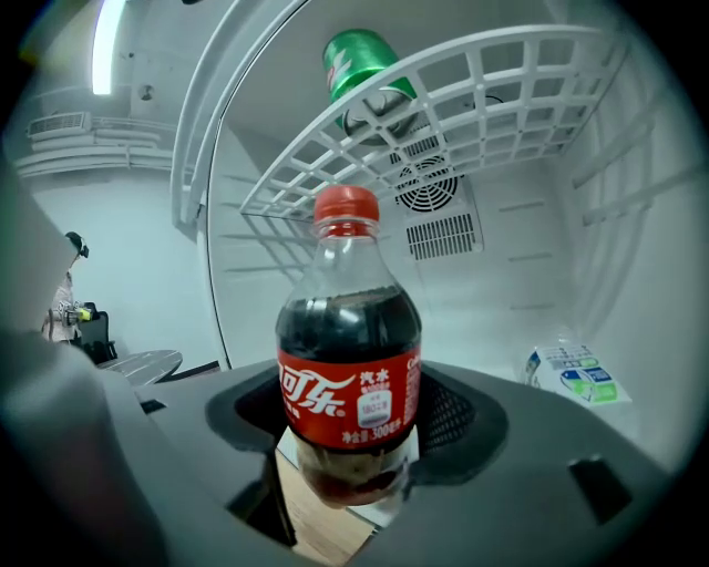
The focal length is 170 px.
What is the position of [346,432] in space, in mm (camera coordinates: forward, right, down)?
(45, -3, 52)

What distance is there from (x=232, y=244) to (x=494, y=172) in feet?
1.066

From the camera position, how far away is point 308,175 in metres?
0.136

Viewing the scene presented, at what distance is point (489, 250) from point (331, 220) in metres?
0.199

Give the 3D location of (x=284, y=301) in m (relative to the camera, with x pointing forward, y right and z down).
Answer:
(0.211, -0.095, 0.030)

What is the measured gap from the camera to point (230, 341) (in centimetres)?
15.4

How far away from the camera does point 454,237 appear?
0.190 metres

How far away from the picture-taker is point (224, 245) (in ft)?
0.521

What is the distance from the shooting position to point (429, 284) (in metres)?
0.219

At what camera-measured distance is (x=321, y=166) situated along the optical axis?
0.417ft

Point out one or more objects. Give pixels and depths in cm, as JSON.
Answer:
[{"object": "small cola bottle", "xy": [347, 366], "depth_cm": 4.7}]

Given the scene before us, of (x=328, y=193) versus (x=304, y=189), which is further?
(x=304, y=189)

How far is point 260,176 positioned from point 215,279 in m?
0.151

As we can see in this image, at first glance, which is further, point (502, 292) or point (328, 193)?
point (502, 292)

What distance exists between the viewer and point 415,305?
0.234 m

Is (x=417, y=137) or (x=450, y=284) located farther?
(x=450, y=284)

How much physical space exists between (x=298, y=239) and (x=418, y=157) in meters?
0.187

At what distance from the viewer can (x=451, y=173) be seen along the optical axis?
0.158 m
